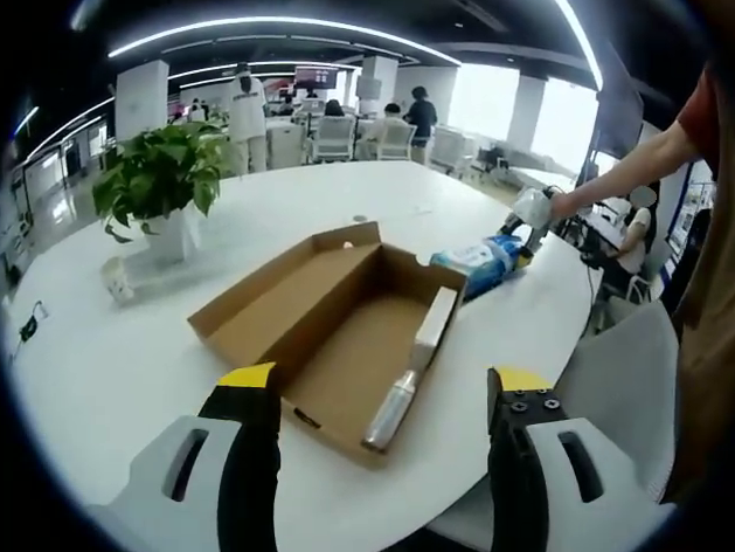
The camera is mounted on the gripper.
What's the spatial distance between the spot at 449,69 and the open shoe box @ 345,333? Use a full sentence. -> Taking depth into account, the spot at 449,69 and the open shoe box @ 345,333 are 675.8 cm apart.
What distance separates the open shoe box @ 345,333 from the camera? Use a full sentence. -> Seen from the camera, the open shoe box @ 345,333 lies at a depth of 36.7 cm.
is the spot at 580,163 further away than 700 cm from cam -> nope
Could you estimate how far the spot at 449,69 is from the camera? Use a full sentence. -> Relative to the camera, the spot at 449,69 sits at a depth of 426.6 cm.
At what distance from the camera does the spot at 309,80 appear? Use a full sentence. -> From the viewpoint of this photo, the spot at 309,80 is 253.1 cm away.
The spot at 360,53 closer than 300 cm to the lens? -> nope
